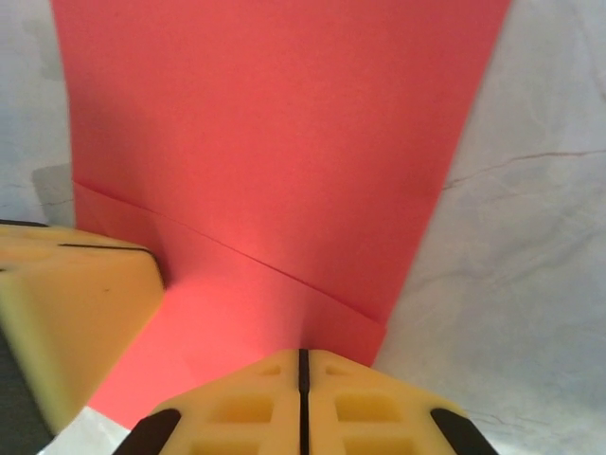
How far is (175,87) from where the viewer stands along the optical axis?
0.275 feet

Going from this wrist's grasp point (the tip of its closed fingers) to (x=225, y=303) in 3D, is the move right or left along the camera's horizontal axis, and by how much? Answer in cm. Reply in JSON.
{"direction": "left", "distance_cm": 2.1}

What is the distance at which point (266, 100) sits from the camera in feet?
0.253

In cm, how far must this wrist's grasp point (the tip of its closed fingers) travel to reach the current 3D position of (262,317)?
1.7

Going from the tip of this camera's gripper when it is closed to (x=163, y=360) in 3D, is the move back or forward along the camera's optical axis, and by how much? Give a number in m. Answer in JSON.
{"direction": "forward", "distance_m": 0.026}

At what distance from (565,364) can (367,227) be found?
0.155 ft

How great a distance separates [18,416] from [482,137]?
9.9 centimetres

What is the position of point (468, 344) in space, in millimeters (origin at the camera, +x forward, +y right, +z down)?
(79, 36, 25)

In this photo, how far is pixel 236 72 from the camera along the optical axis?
7.7 cm

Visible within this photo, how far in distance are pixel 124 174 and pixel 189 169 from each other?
0.022m

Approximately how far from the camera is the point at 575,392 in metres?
0.074

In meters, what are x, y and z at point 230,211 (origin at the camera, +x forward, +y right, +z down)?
(0.090, -0.016, -0.004)

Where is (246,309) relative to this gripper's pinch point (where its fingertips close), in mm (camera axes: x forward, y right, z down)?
(5, -15, -14)

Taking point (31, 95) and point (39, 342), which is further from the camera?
point (31, 95)

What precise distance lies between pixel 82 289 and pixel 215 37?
0.195 feet

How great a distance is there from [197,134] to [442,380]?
80 millimetres

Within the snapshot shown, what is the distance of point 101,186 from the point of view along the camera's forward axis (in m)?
0.103

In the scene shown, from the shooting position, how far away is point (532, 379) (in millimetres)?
76

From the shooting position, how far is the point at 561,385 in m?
0.074

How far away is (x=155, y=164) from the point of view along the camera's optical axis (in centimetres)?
9.3

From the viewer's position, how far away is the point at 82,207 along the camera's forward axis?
10.9 centimetres

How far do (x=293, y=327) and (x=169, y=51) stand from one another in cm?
7.1

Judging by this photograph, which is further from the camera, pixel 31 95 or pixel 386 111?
pixel 31 95

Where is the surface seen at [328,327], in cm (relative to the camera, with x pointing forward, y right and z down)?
(9.0, 0.7, 2.4)

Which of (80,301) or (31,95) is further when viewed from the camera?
(31,95)
